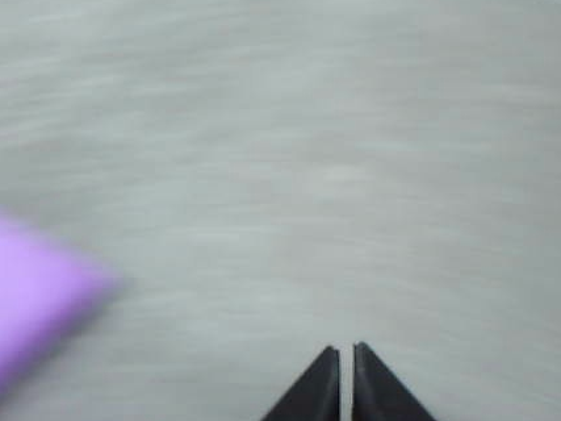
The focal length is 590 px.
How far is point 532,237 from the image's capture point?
36.4cm

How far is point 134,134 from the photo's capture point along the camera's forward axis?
1.539ft

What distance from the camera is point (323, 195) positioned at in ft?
1.333

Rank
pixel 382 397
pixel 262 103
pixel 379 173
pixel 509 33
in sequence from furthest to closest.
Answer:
pixel 509 33 → pixel 262 103 → pixel 379 173 → pixel 382 397

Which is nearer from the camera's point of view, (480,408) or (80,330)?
(480,408)

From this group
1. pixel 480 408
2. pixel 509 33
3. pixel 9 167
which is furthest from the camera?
pixel 509 33

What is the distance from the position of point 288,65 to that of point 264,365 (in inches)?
11.72

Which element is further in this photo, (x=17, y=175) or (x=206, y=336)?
(x=17, y=175)

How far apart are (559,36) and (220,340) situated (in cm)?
42.6

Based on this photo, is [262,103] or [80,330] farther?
[262,103]

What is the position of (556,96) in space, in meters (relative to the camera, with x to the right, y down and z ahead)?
(0.225, -0.093, 0.469)

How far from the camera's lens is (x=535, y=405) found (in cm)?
28.6

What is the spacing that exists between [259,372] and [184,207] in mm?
140

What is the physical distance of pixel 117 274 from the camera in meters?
0.371

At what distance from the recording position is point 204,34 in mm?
574

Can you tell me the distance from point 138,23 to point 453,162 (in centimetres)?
34.6

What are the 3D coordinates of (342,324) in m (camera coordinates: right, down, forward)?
(0.035, 0.064, 0.330)

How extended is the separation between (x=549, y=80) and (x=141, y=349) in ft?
1.267

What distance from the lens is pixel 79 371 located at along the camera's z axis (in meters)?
0.324

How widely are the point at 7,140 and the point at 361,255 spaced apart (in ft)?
0.944

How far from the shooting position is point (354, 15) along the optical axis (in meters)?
0.586

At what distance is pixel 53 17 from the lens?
2.008 ft

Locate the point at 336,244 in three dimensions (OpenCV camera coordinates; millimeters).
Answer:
(36, 21, 373)
